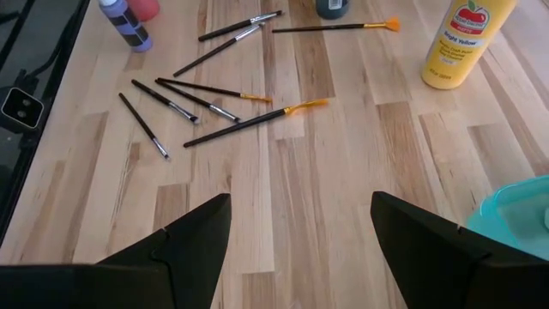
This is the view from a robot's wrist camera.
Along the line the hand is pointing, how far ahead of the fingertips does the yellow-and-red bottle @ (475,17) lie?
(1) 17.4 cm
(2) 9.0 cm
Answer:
1
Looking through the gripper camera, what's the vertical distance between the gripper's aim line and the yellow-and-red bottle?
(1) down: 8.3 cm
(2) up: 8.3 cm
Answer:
2
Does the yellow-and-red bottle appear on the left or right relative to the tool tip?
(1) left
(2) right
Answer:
2
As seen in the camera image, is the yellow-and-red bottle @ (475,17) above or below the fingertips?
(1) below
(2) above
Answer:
2
